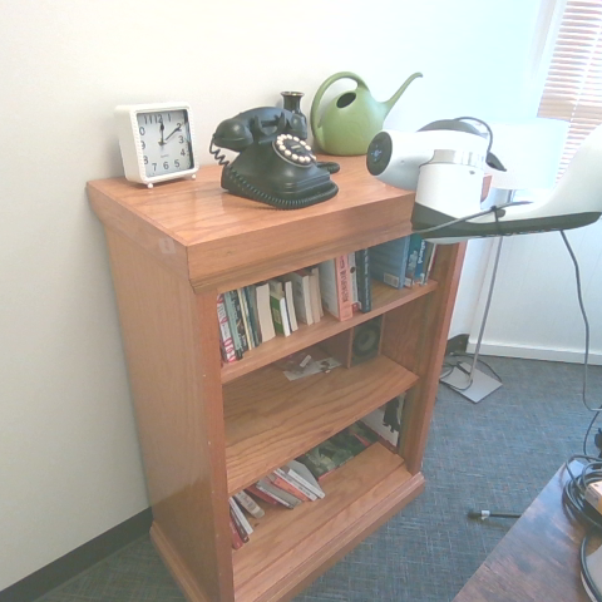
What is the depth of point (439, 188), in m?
0.741
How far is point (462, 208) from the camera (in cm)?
73.4
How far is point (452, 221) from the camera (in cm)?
73.7
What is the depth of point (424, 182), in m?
0.761
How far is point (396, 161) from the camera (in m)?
0.769
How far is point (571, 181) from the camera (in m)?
0.643
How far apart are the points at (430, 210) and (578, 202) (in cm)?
19.5
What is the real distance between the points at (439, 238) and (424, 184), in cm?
8.5
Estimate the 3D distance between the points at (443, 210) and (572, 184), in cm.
17.0
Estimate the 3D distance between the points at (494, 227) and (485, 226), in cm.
1.2
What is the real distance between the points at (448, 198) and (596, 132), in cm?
19.8
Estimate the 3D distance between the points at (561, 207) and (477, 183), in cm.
12.9
